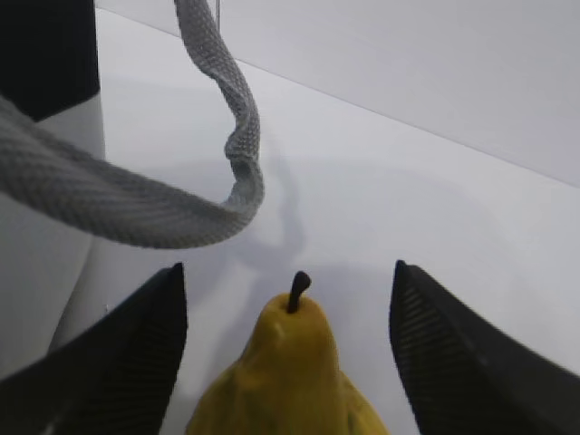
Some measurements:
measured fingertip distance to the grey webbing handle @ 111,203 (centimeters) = 5.4
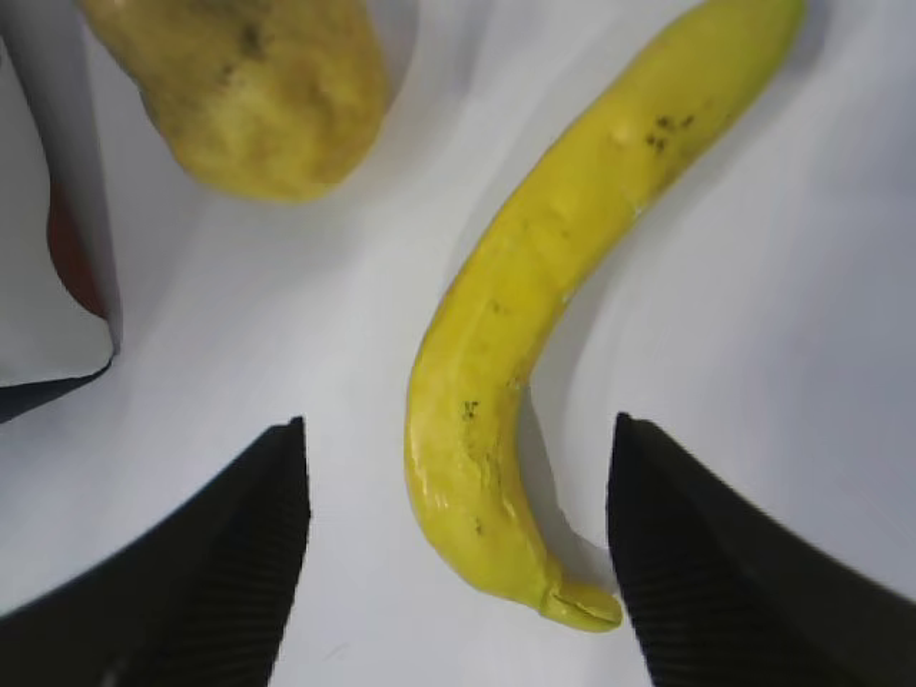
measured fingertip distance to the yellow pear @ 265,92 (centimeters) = 11.2
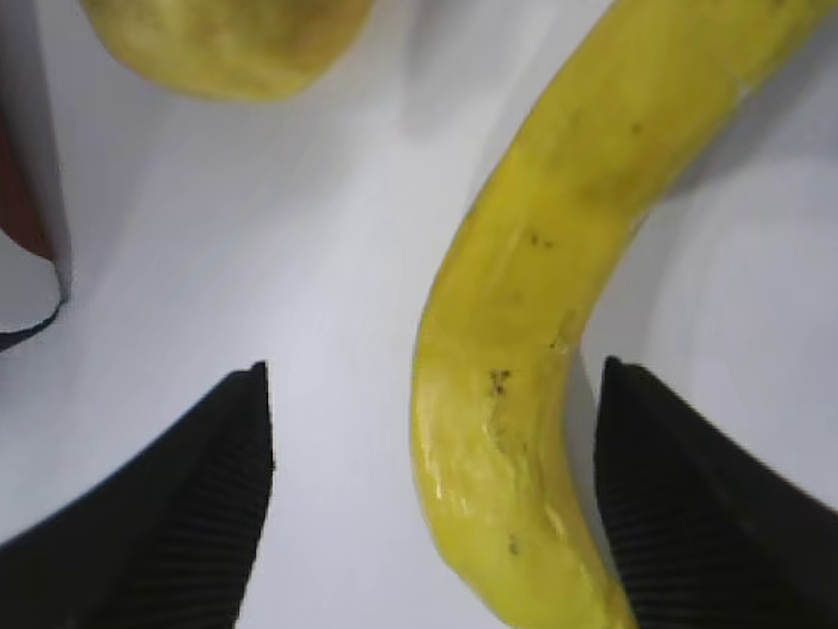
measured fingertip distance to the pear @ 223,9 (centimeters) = 8.1
